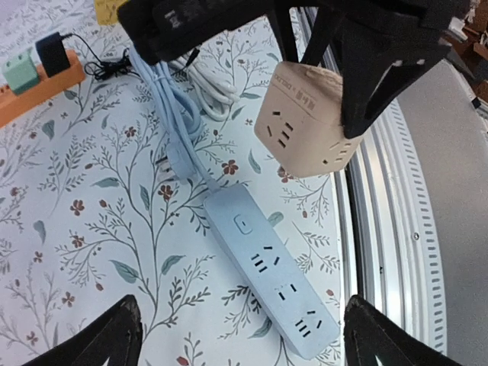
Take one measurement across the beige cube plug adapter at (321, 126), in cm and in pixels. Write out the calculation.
Physical size ≈ 7.1 cm
Edge pixels: (261, 106), (362, 140)
Size in pixels = sqrt((362 - 261)^2 + (140 - 106)^2) = 107 px
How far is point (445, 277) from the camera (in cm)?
26.1
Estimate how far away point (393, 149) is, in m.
0.342
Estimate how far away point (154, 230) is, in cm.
23.5
